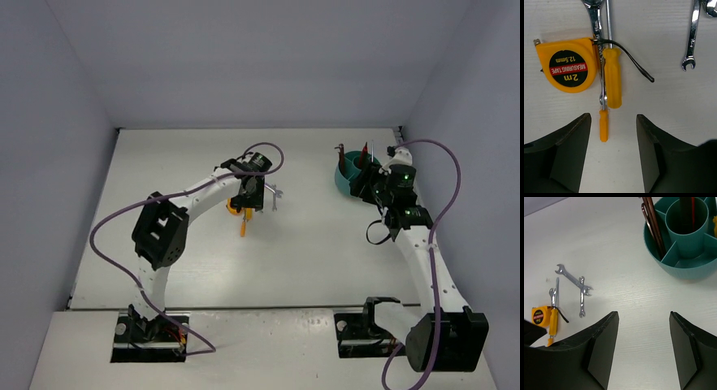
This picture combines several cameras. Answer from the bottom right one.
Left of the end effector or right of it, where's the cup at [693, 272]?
right
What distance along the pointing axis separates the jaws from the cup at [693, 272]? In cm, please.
10.6 centimeters
